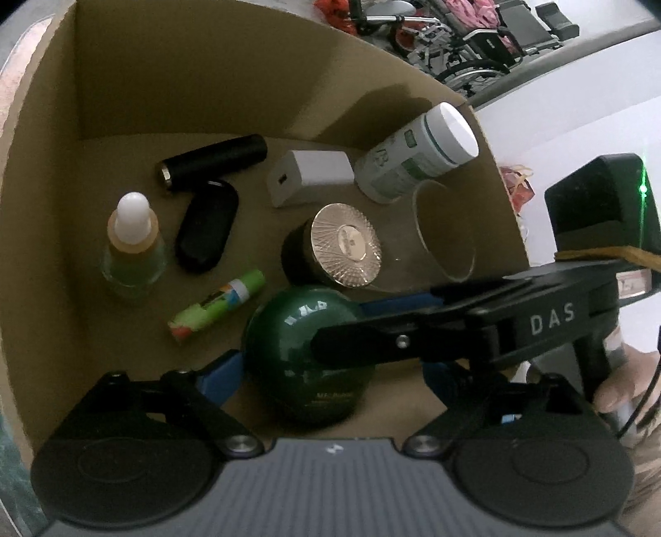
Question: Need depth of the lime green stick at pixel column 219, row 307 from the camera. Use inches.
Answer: The camera is 7.3 inches from the lime green stick at pixel column 219, row 307.

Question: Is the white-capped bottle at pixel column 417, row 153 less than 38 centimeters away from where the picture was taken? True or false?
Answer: True.

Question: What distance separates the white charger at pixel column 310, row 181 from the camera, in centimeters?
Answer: It's 21.1 centimeters away.

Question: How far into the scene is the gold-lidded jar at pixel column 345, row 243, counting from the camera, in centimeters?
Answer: Depth: 20.9 centimeters.

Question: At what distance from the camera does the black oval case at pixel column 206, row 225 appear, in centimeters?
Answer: Looks like 19.1 centimeters.

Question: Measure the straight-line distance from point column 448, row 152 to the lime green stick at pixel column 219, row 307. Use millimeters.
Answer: roughly 209 millimeters

